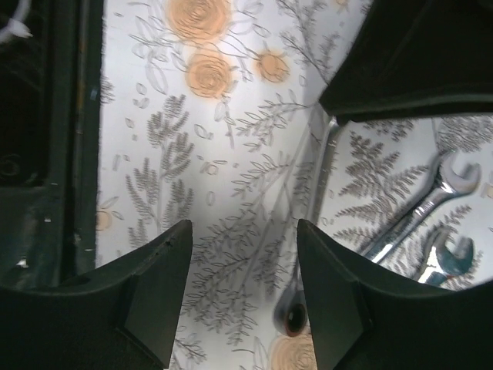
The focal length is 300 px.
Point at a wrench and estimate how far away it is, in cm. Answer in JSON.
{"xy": [442, 265], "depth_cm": 18.3}
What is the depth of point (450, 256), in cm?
18.4
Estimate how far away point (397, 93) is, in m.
0.126
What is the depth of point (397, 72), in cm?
12.5
